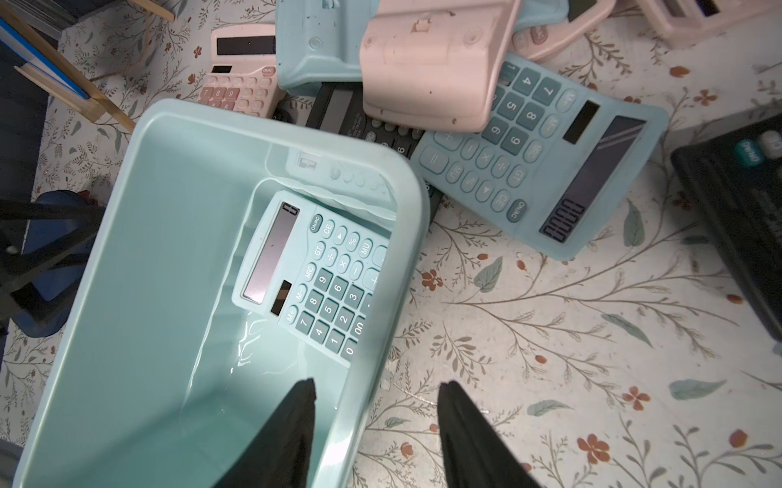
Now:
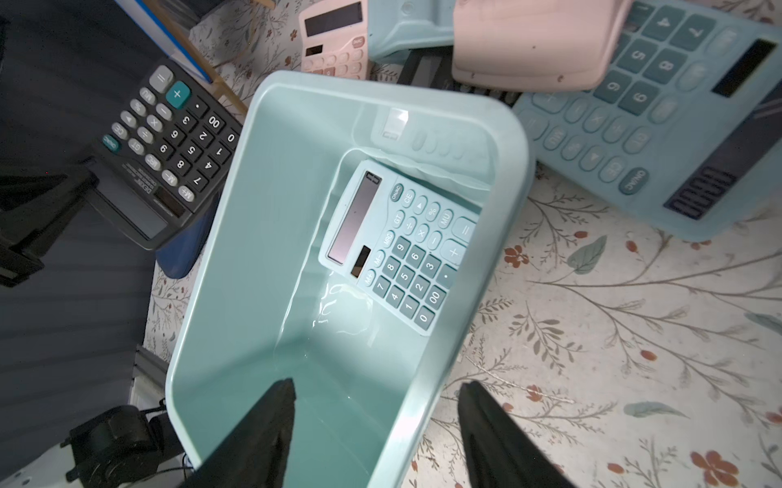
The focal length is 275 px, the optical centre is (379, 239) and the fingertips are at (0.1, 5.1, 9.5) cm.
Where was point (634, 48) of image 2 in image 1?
[508, 99]
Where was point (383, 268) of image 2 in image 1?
[305, 302]
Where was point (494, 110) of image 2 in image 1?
[390, 158]
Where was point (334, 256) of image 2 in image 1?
[250, 294]
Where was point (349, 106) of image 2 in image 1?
[252, 142]
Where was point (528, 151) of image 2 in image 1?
[421, 196]
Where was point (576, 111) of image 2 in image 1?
[469, 149]
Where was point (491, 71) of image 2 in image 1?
[397, 109]
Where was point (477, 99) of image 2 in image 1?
[376, 147]
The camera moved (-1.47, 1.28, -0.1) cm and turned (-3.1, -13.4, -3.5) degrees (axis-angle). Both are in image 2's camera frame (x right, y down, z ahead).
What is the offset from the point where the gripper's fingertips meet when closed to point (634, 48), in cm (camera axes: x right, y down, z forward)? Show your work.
Match in image 1: (508, 99)
Lens distortion: small, but non-square pixels can throw off triangulation
Depth ~ 18.8 cm
Right of the camera ~ 17.6 cm
Down from the camera ~ -12.2 cm
Offset = (right, down, depth) - fingertips = (17.6, -12.2, 18.8) - (0.1, 5.1, 9.5) = (17.5, -17.3, 9.3) cm
If I closed now, would that point be between the fingertips? no
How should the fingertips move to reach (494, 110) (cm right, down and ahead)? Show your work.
Match in image 1: (390, 158)
Lens distortion: small
With the camera's turn undone = (390, 158) rotated by (3.1, 13.4, 3.5) degrees = (463, 141)
Disparity in x = 463 - 494 = -31 px
Pixels from centre = 463 - 379 = 84 px
Depth = (focal length * move right - pixels from centre * move ahead) / disparity = (275 * (-1.47) - 84 * (-0.1)) / (-31) = (-404.25 - (-8.4)) / (-31) = -395.85 / (-31) = 12.8 cm
Right of the camera ~ 5.4 cm
Down from the camera ~ -5.6 cm
Offset = (right, down, depth) - fingertips = (5.4, -5.6, 12.8) - (0.1, 5.1, 9.5) = (5.3, -10.7, 3.3) cm
If I closed now, would that point be between the fingertips? no
